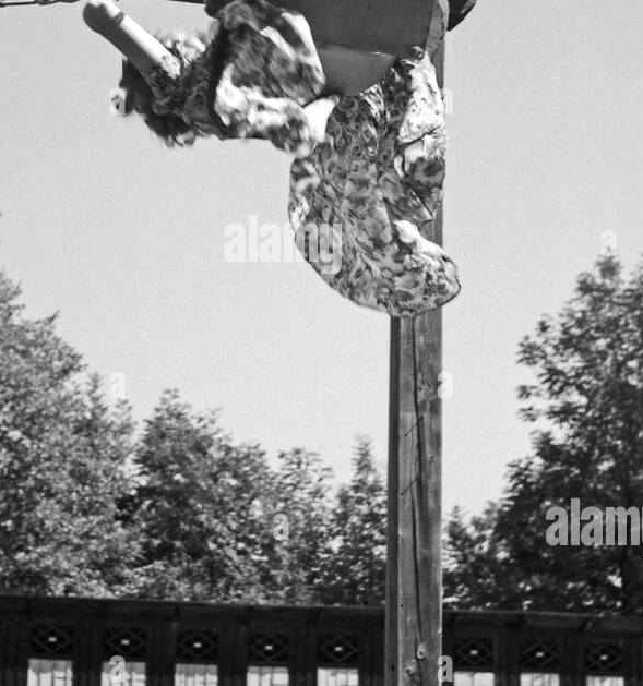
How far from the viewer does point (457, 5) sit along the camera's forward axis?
22.2ft

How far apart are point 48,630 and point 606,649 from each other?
20.6 feet

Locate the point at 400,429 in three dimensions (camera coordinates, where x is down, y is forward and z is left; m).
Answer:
(0.35, 6.64, -0.32)

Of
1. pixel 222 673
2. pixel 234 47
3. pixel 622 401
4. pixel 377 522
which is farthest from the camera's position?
pixel 377 522

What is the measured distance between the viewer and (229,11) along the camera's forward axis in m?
4.17

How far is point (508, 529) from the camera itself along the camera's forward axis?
28.8 m

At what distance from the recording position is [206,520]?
33827mm

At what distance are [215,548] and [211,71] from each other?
98.5 ft

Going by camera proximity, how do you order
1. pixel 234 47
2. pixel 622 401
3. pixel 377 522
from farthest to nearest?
pixel 377 522 > pixel 622 401 > pixel 234 47

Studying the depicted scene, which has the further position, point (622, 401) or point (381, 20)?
point (622, 401)

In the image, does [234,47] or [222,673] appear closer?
[234,47]

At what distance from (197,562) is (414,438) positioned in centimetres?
2767

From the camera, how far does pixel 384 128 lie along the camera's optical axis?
4431 mm

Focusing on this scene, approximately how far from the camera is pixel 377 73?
4.43 meters

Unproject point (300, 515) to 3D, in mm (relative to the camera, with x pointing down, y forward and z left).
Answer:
(3789, 35595, 460)

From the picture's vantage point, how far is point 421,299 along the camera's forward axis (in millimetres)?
4319

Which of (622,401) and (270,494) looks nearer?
(622,401)

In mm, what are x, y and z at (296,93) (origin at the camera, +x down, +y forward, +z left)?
(-642, 4119, 65)

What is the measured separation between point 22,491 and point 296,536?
802cm

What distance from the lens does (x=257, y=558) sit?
112 ft

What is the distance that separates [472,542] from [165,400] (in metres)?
8.02

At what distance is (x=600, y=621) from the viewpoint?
1835cm

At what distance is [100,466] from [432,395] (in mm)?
24686
